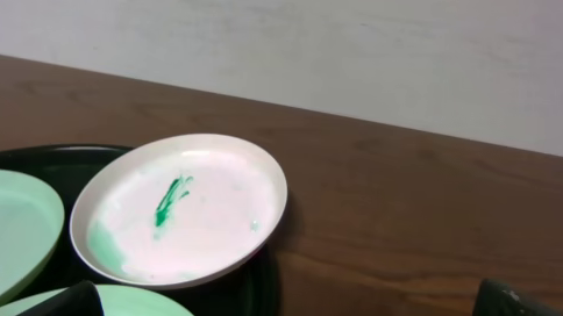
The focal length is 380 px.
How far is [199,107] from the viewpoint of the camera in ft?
1.91

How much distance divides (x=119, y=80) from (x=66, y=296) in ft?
2.05

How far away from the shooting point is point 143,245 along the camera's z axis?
307 mm

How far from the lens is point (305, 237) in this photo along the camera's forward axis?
13.86 inches

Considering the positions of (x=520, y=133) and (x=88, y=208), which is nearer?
(x=88, y=208)

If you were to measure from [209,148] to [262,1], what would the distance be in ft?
0.88

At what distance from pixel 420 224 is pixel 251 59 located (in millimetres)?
355

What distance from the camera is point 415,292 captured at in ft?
1.01

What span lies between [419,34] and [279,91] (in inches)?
8.58

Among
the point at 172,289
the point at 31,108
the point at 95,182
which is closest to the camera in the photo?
the point at 172,289

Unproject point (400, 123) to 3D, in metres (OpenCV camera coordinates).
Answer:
(0.186, -0.053, 0.590)

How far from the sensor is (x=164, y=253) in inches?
11.82

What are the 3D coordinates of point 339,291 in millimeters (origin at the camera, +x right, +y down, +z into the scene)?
(47, 108, 300)

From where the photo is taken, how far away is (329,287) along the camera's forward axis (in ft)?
0.99

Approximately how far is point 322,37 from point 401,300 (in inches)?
15.24

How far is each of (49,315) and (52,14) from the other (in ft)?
2.29

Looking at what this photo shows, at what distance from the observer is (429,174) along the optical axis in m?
0.48

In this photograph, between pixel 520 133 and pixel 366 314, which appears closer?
pixel 366 314

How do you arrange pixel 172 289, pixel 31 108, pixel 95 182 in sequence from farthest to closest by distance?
pixel 31 108, pixel 95 182, pixel 172 289

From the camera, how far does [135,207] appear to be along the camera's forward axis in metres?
0.34

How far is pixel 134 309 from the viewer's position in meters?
0.24

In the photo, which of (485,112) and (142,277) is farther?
(485,112)

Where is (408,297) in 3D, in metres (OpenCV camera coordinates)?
(0.104, 0.114, 0.301)
